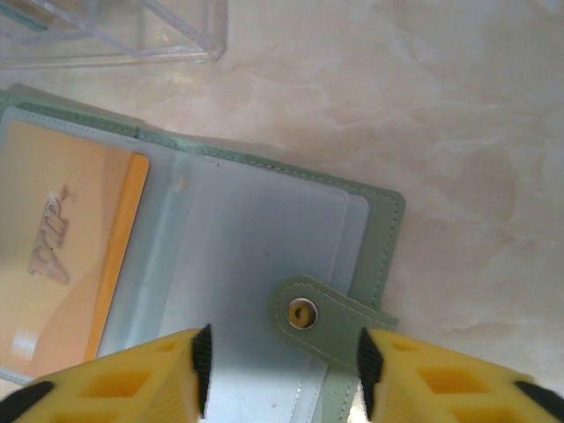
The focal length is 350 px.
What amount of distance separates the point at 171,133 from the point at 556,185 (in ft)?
0.458

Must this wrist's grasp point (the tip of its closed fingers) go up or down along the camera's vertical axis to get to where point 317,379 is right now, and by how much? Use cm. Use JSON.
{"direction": "down", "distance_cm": 2.3}

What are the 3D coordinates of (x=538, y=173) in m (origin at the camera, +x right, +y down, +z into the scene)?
(0.089, -0.015, 0.120)

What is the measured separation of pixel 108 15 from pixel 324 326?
0.473 feet

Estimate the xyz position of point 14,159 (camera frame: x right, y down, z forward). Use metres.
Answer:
(-0.100, -0.021, 0.128)

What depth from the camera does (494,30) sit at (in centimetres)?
12.2

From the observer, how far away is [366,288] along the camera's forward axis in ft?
0.405

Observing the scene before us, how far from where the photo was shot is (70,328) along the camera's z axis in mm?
121

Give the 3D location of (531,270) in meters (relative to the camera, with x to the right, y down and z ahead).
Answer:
(0.087, 0.019, 0.119)

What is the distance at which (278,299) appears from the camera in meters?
0.121

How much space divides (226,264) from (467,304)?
0.285 ft

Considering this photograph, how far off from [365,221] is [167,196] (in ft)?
0.242

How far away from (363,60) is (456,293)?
0.090 m

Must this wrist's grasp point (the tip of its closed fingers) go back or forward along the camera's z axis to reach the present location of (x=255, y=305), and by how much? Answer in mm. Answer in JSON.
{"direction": "forward", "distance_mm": 33}

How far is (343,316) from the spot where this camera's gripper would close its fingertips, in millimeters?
34

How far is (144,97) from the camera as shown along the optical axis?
0.133 m

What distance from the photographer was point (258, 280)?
12.7 cm

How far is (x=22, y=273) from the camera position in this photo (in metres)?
0.124

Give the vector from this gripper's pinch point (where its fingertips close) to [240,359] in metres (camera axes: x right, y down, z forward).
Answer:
(-0.016, 0.017, 0.033)

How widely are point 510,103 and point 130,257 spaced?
0.146 metres

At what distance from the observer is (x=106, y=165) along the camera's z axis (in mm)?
122

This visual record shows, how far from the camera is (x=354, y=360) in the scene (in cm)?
12.0
